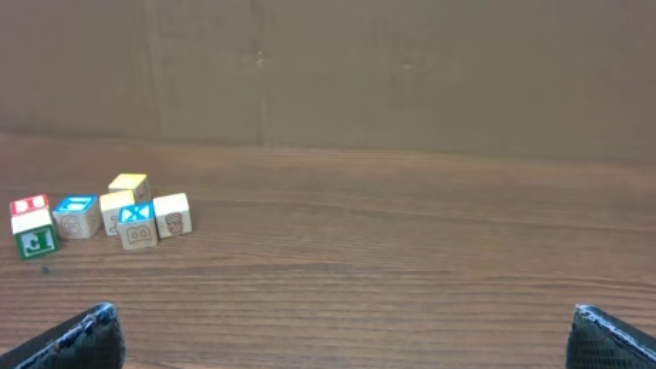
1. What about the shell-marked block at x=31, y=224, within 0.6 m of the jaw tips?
Yep
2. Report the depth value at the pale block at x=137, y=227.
Around 0.416 m
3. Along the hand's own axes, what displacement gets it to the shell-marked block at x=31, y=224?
Left 0.277 m / down 0.149 m / forward 0.271 m
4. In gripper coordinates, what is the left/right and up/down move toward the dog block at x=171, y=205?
Left 0.166 m / down 0.150 m
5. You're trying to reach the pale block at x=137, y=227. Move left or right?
Left
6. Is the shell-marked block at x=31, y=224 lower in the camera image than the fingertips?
Nope
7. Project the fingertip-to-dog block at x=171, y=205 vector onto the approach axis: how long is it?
Around 0.311 m
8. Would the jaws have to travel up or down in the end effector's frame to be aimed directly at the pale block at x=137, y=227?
Down
